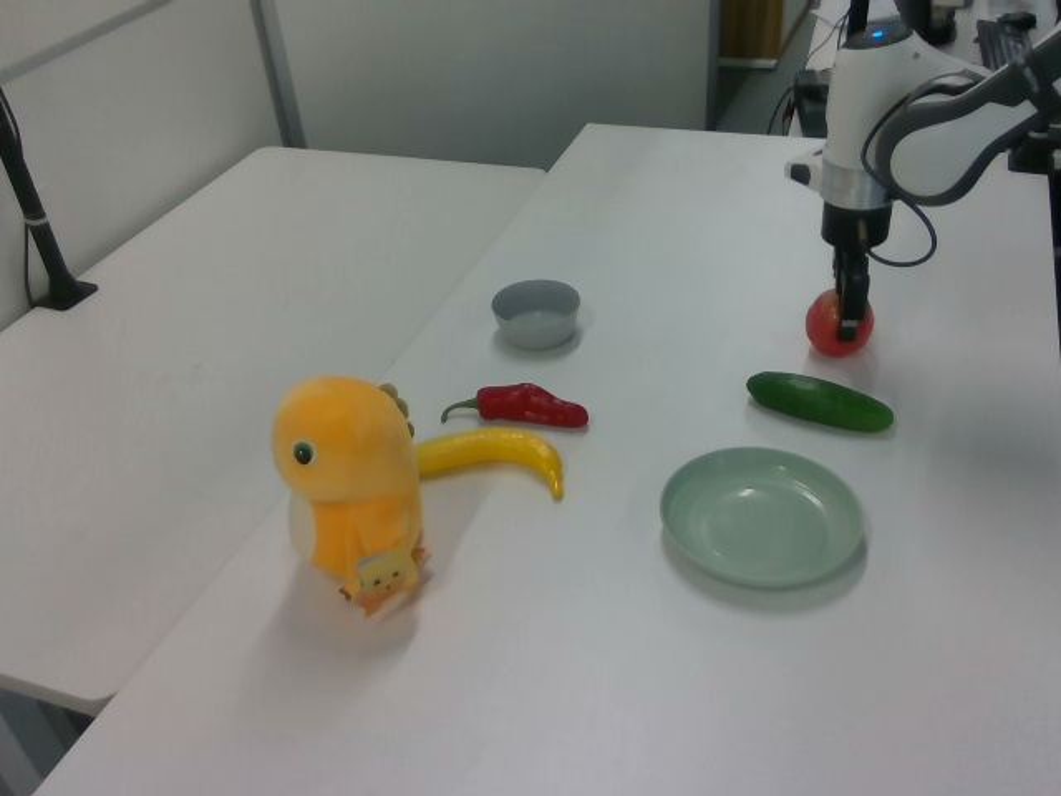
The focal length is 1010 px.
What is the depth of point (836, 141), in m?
1.082
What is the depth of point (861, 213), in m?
1.146
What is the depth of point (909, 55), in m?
1.007
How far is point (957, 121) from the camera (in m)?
0.925
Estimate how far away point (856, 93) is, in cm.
103.2
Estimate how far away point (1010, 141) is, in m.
0.917
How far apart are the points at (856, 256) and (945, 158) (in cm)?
21.7
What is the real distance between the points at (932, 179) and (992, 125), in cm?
6.9
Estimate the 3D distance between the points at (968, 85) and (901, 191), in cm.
12.3
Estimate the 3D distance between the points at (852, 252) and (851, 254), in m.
0.003
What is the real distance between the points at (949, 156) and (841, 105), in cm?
15.3
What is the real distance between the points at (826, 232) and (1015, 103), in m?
0.286
